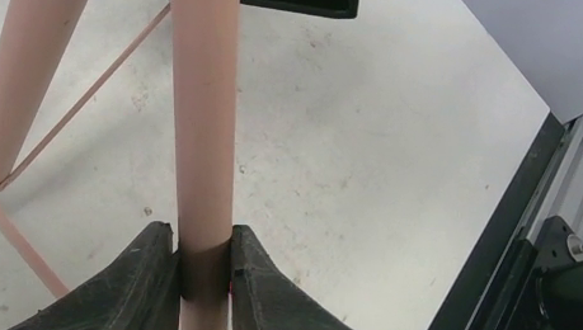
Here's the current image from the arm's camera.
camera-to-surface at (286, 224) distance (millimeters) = 373
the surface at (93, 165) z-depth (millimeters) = 308
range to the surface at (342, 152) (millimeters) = 434
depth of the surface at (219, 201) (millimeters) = 120
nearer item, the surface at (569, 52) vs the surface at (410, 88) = surface at (410, 88)
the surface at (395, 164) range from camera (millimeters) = 464
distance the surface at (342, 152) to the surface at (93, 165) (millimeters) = 198
